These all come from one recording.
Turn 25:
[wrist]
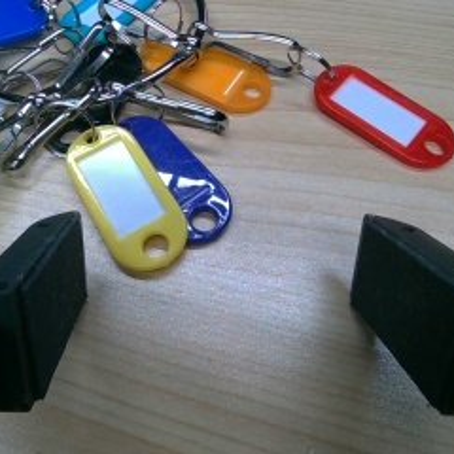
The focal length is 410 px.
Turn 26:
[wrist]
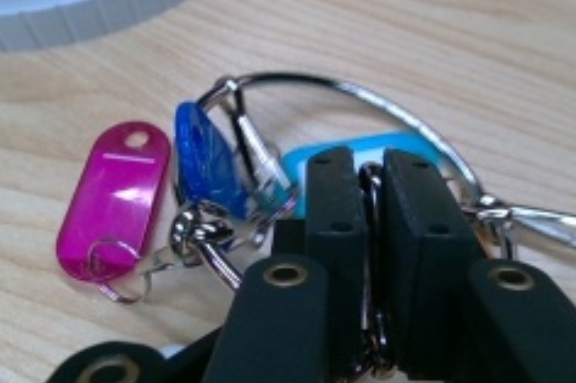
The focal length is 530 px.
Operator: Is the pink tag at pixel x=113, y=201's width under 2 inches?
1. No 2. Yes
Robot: 2. Yes
